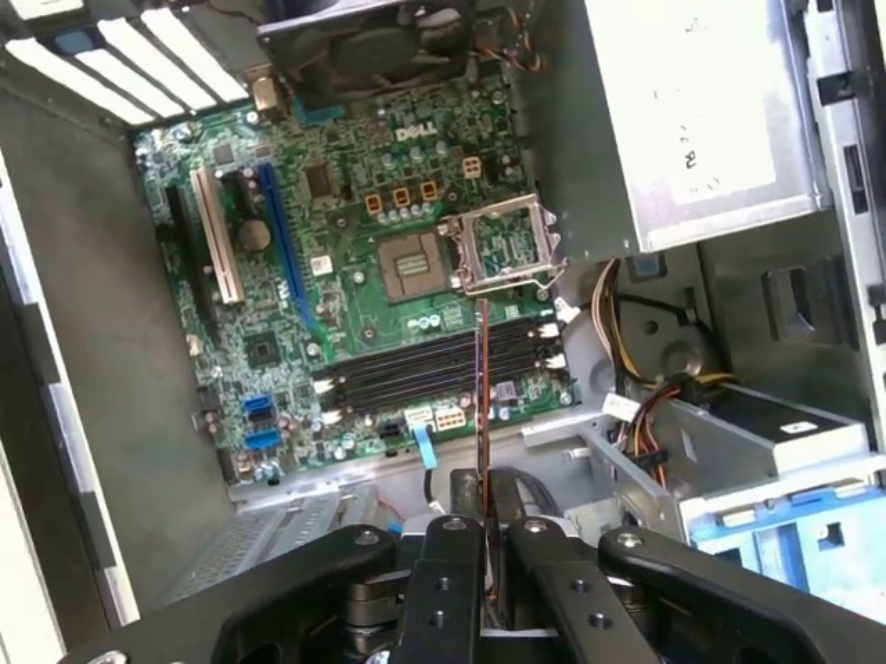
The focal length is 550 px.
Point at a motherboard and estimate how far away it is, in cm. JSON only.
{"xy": [334, 241], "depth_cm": 36.1}
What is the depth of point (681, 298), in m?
0.379
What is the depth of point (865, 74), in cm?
20.8
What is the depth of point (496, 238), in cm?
36.3
